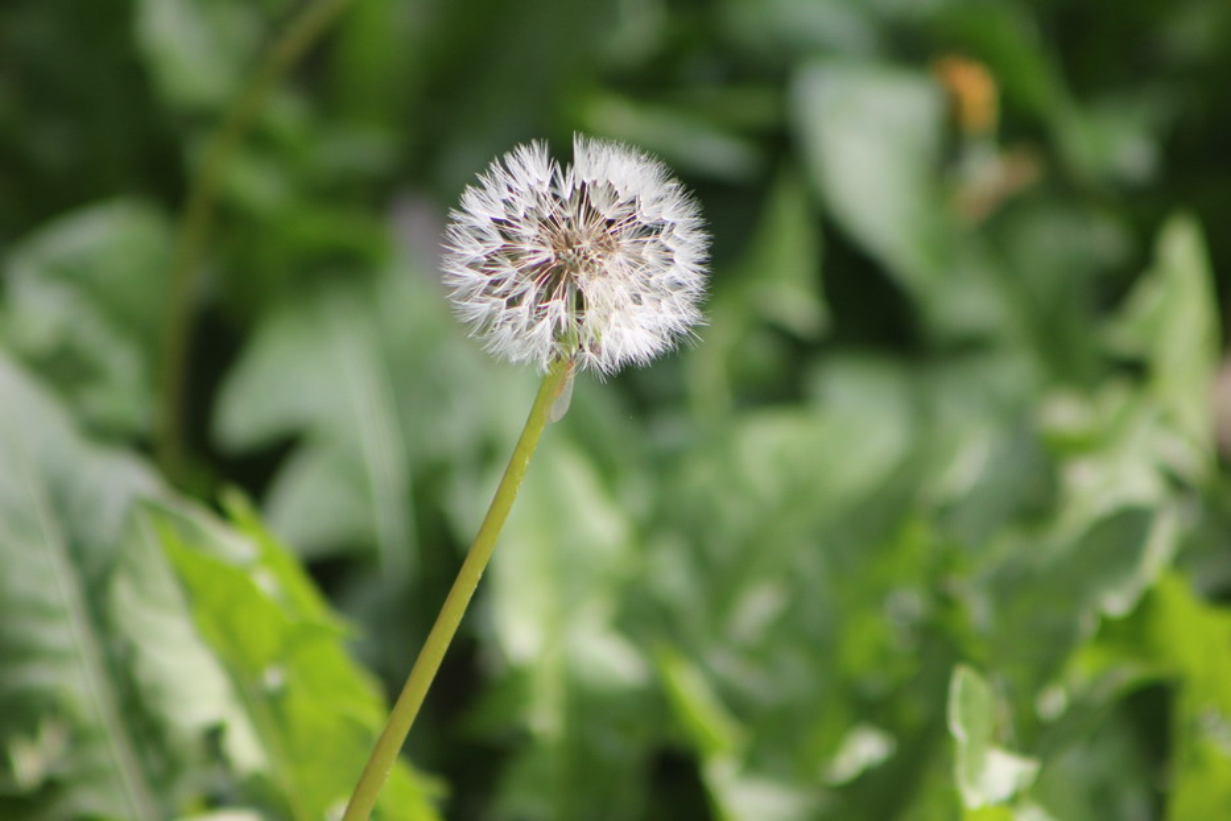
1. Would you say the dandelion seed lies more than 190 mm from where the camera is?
Yes
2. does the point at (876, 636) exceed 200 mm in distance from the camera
Yes
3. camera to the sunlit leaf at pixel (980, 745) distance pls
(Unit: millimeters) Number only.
309
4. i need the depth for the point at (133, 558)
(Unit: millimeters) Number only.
349
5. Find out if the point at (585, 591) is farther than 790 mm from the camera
No
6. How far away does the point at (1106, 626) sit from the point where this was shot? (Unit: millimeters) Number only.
368
